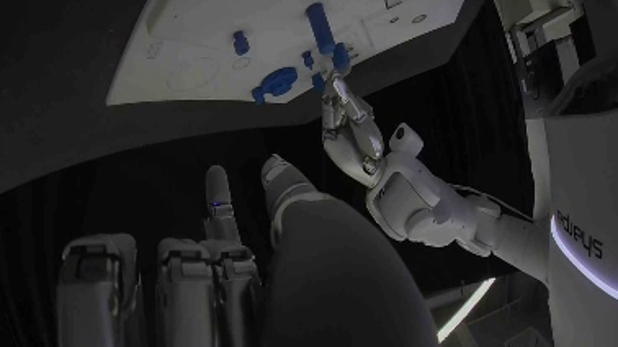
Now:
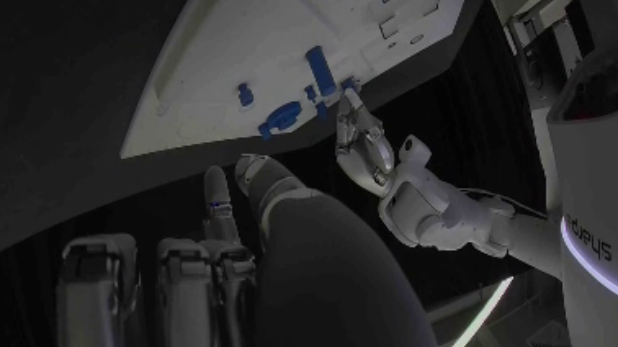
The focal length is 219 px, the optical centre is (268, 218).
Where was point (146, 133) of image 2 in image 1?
[134, 77]
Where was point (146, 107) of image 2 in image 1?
[136, 45]
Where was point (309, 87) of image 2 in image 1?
[307, 53]
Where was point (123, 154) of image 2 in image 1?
[109, 100]
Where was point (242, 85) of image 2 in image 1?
[238, 33]
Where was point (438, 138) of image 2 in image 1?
[430, 132]
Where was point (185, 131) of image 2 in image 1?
[176, 82]
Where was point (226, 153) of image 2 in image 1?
[217, 115]
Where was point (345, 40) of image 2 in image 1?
[347, 4]
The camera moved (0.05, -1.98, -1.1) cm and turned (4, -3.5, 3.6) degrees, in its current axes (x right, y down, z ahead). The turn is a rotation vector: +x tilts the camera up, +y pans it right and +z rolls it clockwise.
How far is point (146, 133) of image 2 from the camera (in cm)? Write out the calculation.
Match in image 1: (134, 77)
Lens distortion: too large to triangulate
Estimated depth: about 20.8 cm
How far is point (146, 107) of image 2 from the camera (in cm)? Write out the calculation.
Match in image 1: (136, 45)
Lens distortion: too large to triangulate
Estimated depth: about 16.9 cm
